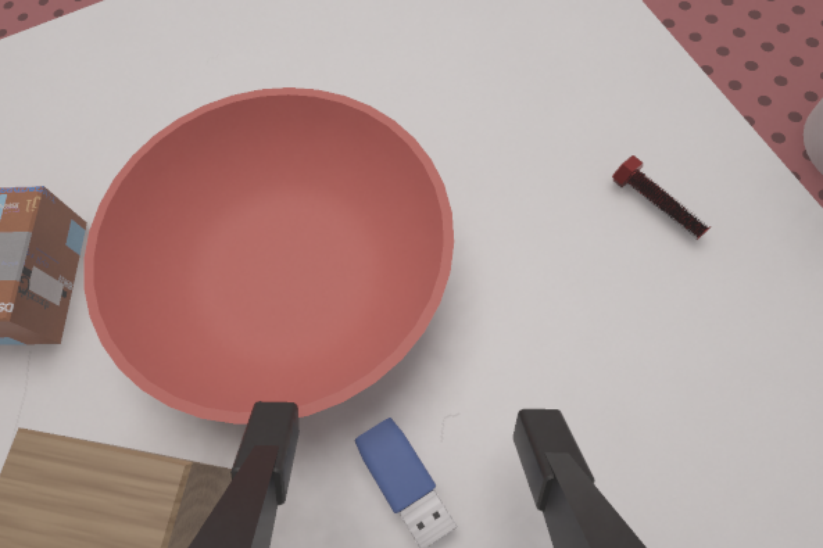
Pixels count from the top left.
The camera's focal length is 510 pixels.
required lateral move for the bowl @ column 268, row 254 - left
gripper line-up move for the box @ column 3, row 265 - left 12.4cm; up 2.0cm
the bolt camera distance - 17.0cm
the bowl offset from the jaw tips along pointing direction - 7.0cm
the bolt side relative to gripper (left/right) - right
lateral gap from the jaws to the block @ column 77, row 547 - left 7.3cm
